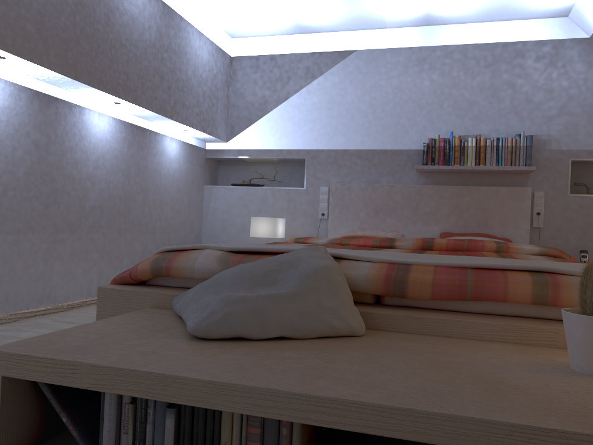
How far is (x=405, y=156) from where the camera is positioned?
4485 millimetres

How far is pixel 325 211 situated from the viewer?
15.3 ft

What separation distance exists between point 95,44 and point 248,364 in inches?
105

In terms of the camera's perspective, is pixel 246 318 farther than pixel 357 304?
No

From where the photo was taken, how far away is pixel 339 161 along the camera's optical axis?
15.2 ft

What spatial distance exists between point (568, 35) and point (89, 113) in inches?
146

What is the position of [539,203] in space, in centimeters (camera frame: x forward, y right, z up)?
(415, 197, 15)

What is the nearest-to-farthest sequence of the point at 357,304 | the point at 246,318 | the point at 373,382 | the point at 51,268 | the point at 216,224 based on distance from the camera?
the point at 373,382 → the point at 246,318 → the point at 357,304 → the point at 51,268 → the point at 216,224

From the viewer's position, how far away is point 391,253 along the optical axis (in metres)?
2.04

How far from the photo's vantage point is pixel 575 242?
4.09 meters

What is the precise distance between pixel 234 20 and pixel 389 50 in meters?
1.39

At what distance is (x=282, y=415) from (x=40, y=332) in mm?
2118

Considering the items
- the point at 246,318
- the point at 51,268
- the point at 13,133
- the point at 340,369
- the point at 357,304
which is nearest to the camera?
the point at 340,369

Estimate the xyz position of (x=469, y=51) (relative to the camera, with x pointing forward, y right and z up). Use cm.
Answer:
(435, 147, 144)

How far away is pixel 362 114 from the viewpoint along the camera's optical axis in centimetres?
460

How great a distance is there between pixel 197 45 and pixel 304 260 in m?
3.30

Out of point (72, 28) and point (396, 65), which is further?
point (396, 65)

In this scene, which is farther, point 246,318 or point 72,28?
point 72,28

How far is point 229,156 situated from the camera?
4953 mm

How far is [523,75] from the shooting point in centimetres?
423

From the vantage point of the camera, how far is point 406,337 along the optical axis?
1.43 m

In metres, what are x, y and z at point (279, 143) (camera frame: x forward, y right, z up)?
(4.81, -0.15, 0.74)

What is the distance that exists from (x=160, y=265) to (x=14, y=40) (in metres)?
1.54
